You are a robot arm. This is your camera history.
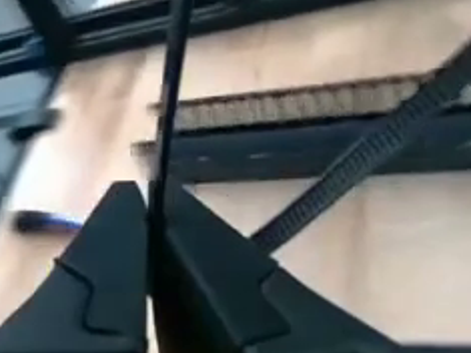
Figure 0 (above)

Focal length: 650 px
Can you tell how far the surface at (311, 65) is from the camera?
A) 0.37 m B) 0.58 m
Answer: B) 0.58 m
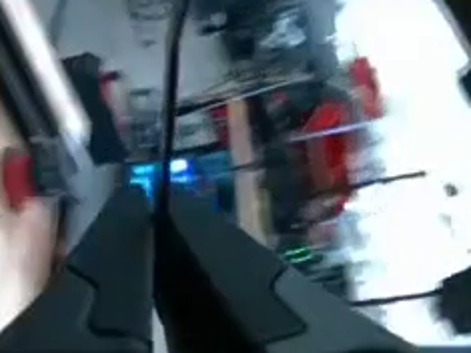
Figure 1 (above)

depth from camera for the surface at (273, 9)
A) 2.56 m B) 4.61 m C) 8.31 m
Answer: B) 4.61 m
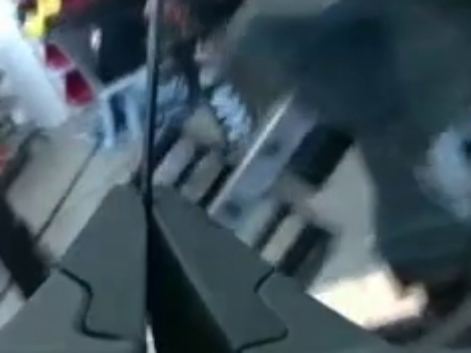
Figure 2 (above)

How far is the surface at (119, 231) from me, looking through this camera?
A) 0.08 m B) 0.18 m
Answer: A) 0.08 m
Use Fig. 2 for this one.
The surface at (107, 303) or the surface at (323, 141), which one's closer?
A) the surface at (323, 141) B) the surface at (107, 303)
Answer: B) the surface at (107, 303)
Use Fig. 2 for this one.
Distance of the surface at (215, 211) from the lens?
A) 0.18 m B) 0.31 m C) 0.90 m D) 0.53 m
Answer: A) 0.18 m
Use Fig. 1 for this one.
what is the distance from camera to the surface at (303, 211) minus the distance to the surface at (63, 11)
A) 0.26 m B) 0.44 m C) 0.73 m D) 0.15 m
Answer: C) 0.73 m
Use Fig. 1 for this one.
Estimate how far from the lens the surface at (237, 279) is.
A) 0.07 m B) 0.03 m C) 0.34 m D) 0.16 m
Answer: A) 0.07 m
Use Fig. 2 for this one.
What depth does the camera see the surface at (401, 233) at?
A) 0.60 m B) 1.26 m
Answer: A) 0.60 m
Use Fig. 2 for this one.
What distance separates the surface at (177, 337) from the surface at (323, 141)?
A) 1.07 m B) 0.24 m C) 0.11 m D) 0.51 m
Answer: C) 0.11 m
